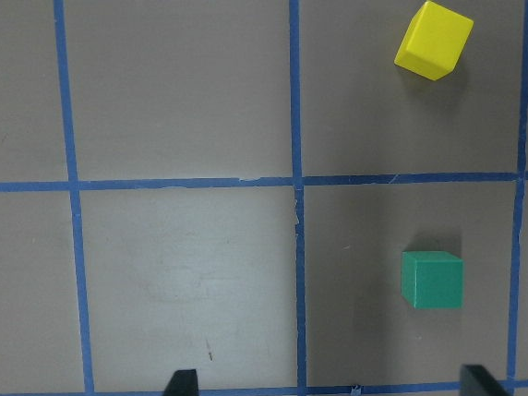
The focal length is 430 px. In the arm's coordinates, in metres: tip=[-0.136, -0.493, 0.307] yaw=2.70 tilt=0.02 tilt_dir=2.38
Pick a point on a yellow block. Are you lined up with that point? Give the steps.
Yellow block: at (438, 32)
Where the gripper would land: (299, 244)
Gap right in the picture ≈ 0.129 m
Gap up in the picture ≈ 0.205 m
Picture right, in the arm's axes = (cos(yaw), sin(yaw)) = (cos(2.70), sin(2.70)) = (-0.904, 0.427)
Picture up, in the arm's axes = (-sin(yaw), cos(yaw)) = (-0.427, -0.904)
Move = gap right * picture right + gap up * picture up = 0.129 * (-0.904, 0.427) + 0.205 * (-0.427, -0.904) = (-0.204, -0.130) m
Target = tip + move = (-0.136, -0.493) + (-0.204, -0.130) = (-0.340, -0.623) m
Distance to move = sqrt((-0.204)^2 + (-0.130)^2) = 0.242 m
Lined up (within 0.02 m)? 0.242 >= 0.02, so no
